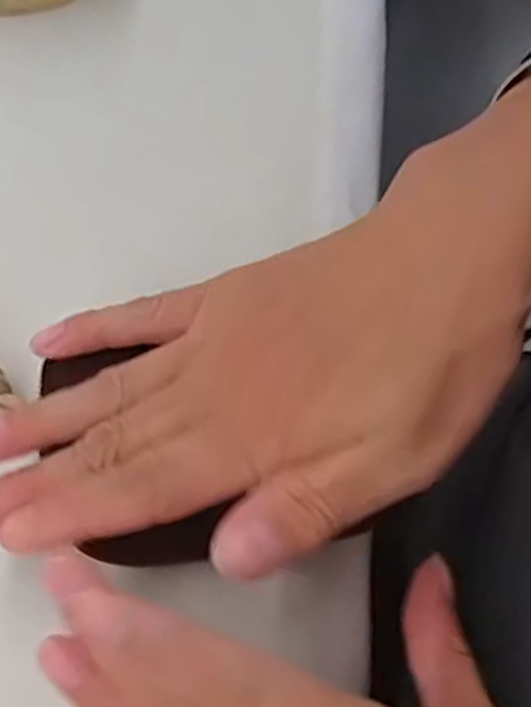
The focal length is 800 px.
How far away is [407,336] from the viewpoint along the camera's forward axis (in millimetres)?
208

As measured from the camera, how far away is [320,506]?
0.658 ft

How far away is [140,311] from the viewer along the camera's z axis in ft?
0.80

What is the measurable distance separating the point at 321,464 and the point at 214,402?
33 mm

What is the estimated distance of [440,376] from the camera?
20.6 centimetres

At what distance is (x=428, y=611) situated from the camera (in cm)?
23.8

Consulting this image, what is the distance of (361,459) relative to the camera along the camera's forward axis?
20.1cm

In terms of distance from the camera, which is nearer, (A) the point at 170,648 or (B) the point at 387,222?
(A) the point at 170,648

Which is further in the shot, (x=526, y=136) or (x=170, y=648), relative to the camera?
(x=526, y=136)

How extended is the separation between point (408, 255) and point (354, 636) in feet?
0.39

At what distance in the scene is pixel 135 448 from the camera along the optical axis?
0.22 metres

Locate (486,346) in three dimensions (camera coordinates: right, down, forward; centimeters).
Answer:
(5.5, -0.1, 21.1)

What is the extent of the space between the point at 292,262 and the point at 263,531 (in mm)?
82

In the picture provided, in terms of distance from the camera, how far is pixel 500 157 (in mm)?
224

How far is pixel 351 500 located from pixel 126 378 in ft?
0.24

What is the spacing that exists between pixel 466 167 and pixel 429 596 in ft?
0.40

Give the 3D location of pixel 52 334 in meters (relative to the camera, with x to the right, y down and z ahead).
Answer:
(-0.066, -0.005, 0.240)

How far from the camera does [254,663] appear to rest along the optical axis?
0.598 feet

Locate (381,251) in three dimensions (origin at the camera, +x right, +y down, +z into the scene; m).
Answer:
(0.031, -0.027, 0.224)

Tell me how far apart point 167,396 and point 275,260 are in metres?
0.05
